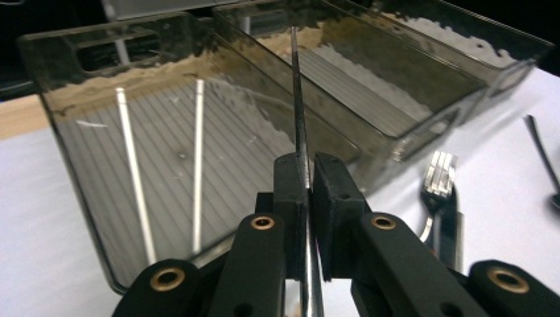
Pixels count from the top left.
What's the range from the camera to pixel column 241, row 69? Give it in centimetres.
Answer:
27.1
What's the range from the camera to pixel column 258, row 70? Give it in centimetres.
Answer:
24.9
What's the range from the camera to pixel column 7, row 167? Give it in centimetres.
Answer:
24.0
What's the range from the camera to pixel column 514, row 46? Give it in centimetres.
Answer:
38.2
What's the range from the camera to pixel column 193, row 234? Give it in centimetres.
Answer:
21.7
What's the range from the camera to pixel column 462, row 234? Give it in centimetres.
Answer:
24.4
